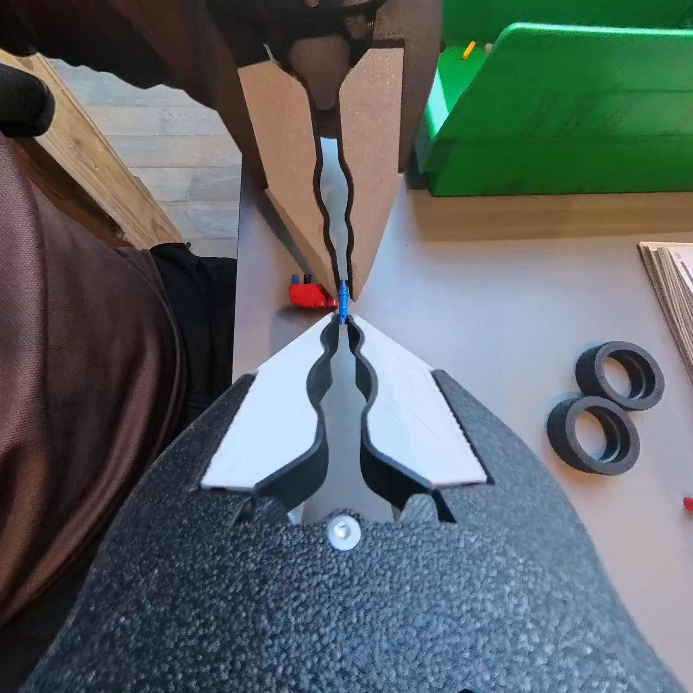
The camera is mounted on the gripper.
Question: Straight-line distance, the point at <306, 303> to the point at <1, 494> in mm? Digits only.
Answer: 173

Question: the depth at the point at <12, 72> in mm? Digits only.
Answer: 269

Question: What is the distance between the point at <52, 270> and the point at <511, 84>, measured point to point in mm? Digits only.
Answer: 268

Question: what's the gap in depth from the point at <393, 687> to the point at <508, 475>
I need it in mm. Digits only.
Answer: 29

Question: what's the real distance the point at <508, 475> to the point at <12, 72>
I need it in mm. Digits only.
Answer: 491

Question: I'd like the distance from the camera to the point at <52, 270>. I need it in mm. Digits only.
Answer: 169

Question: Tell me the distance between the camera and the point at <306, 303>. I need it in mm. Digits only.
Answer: 182

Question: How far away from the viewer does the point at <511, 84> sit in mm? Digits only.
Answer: 145

